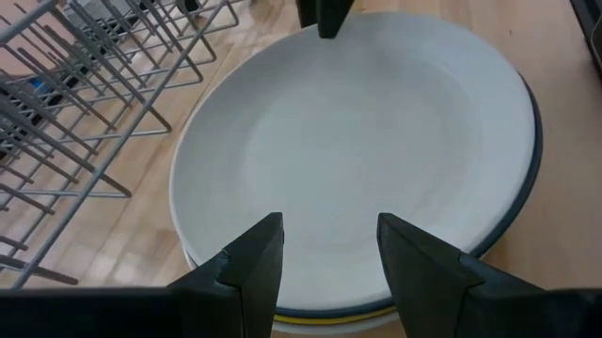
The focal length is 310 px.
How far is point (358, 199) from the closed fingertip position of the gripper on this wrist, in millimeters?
78

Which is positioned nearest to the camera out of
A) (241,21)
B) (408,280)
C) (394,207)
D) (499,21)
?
(408,280)

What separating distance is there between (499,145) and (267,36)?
1.104 feet

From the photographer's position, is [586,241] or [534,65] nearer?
[586,241]

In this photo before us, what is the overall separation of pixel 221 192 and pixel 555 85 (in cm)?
23.5

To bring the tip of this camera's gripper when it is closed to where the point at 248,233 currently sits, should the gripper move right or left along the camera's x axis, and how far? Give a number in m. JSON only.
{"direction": "left", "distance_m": 0.026}

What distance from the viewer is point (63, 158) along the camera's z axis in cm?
39.7

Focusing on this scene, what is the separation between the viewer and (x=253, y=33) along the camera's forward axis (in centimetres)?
42.0

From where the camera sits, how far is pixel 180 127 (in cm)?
34.2

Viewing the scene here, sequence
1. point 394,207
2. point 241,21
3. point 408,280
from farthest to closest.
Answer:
point 241,21, point 394,207, point 408,280

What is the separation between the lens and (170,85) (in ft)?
1.352

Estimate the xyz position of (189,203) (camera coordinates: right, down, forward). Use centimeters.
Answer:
(-6.5, 1.8, 17.4)

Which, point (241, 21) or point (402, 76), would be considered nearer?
point (402, 76)

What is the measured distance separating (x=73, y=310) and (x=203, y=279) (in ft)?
0.088

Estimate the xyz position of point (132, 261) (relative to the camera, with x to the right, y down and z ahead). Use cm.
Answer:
(-14.0, 7.3, 24.7)

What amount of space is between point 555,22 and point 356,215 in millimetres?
231

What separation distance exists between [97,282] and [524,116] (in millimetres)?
312

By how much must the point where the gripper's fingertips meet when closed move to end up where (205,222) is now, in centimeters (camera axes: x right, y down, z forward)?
(-6.5, 0.9, 6.0)

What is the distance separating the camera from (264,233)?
0.085 m

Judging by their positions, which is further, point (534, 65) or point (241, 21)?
point (241, 21)

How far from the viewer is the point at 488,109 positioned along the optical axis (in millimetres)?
155

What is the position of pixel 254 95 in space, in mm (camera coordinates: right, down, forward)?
(-38, -58, 232)

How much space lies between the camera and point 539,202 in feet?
0.547

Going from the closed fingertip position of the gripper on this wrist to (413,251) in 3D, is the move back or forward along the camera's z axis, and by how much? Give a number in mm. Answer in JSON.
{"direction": "back", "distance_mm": 31}

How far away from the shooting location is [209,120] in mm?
213

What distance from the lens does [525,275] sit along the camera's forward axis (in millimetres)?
149

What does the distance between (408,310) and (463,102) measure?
0.435 feet
